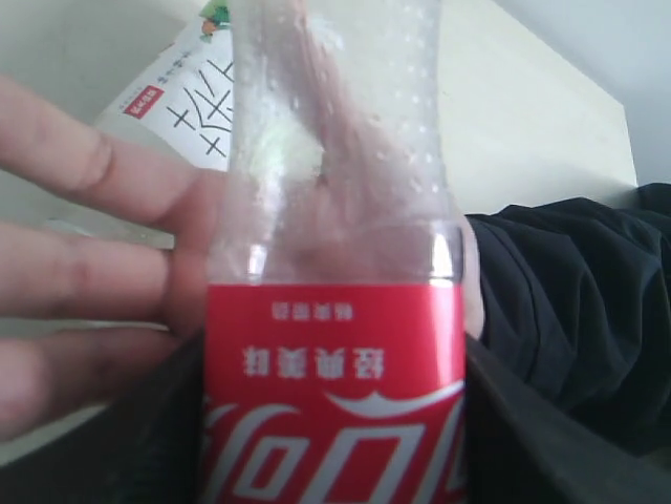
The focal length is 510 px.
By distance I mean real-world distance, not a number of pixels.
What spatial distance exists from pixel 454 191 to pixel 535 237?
0.138m

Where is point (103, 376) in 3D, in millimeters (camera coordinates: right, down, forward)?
(-49, 31, 111)

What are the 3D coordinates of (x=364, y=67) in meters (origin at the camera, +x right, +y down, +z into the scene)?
(0.006, -0.031, 0.099)

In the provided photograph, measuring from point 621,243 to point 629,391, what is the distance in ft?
0.285

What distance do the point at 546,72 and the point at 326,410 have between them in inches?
21.83

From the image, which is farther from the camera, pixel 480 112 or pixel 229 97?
pixel 480 112

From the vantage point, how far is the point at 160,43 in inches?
10.57

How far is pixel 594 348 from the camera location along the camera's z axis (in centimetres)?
24.7

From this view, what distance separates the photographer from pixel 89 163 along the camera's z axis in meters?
0.118

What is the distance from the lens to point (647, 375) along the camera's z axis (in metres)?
0.298

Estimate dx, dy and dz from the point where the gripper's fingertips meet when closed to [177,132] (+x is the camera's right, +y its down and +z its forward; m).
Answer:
(-0.058, -0.067, 0.069)

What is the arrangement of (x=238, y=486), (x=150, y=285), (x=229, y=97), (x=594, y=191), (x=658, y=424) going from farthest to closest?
(x=594, y=191) → (x=658, y=424) → (x=229, y=97) → (x=150, y=285) → (x=238, y=486)

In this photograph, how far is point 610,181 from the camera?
1.899ft

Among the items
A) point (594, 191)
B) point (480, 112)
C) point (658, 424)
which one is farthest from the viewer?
point (594, 191)

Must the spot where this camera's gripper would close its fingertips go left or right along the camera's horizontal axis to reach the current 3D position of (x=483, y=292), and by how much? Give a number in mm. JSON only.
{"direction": "right", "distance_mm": 61}

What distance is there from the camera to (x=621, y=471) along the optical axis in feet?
0.217

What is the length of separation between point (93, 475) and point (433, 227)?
64 millimetres

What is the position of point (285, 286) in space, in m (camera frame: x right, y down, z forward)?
(-0.008, 0.010, 0.086)

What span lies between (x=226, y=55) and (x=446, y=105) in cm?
24.4

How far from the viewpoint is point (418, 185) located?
9.6cm

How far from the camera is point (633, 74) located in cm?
61.7

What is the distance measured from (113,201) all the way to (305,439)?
78 millimetres

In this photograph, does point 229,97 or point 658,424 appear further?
point 658,424

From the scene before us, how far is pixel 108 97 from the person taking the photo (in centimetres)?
24.3

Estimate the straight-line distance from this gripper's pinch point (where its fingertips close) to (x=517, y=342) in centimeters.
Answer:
12.4

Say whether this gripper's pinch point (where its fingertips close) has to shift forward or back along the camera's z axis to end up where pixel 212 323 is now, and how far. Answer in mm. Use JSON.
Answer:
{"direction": "back", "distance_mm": 29}

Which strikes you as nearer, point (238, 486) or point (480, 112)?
point (238, 486)
